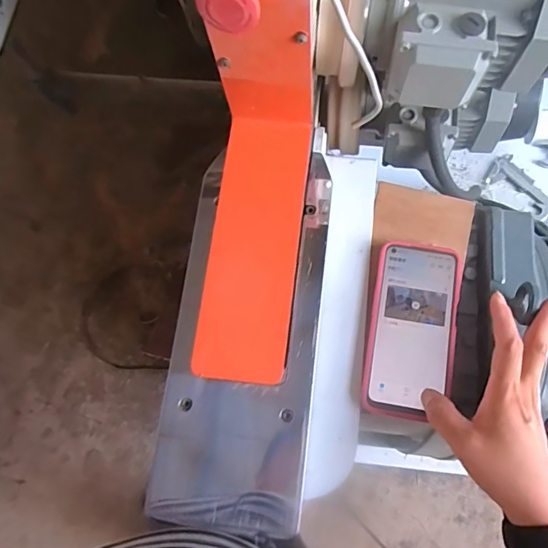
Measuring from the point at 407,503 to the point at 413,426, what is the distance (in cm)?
77.4

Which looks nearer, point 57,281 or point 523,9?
point 523,9

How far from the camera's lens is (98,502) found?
4.058 feet

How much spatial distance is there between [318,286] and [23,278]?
117.4 cm

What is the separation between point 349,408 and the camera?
424 millimetres

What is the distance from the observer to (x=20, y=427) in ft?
4.181

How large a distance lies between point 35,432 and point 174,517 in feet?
3.449

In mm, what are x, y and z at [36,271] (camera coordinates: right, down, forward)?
(-670, -9, 1359)

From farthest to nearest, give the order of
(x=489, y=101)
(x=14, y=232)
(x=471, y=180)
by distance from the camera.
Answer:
(x=14, y=232), (x=471, y=180), (x=489, y=101)

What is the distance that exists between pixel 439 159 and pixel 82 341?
112.0 centimetres

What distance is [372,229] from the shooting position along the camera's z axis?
1.521ft

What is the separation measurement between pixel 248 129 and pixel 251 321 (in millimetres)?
183

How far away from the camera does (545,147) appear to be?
769 mm

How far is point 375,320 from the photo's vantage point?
0.434 m

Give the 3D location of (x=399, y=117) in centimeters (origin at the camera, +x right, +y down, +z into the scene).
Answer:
(14.2, -17.6, 50.5)

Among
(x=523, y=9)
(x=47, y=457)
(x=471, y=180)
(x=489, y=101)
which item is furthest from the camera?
(x=47, y=457)

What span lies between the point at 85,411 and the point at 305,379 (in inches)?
41.16

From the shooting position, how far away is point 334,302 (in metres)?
0.442

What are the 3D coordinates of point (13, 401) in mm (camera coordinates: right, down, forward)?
(-693, 341, 1293)

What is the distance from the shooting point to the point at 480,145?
530 millimetres

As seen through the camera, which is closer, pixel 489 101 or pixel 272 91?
pixel 272 91

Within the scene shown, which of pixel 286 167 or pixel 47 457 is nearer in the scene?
pixel 286 167

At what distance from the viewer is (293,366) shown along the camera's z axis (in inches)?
16.79
